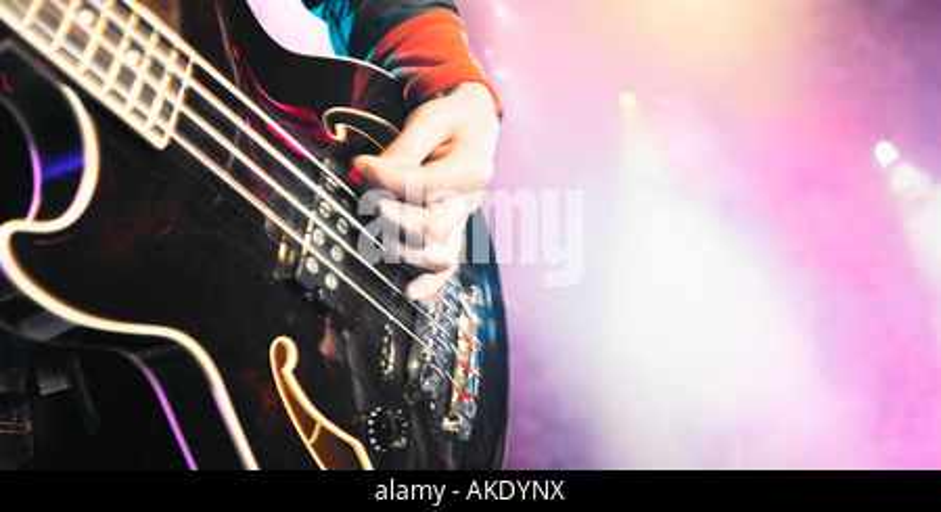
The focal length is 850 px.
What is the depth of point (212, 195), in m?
0.372
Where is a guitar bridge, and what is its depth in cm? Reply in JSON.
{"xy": [450, 358], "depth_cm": 49.0}
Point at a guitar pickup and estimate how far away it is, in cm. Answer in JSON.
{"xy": [316, 251], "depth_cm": 41.1}
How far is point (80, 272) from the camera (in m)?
0.329
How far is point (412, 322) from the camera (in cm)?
47.0
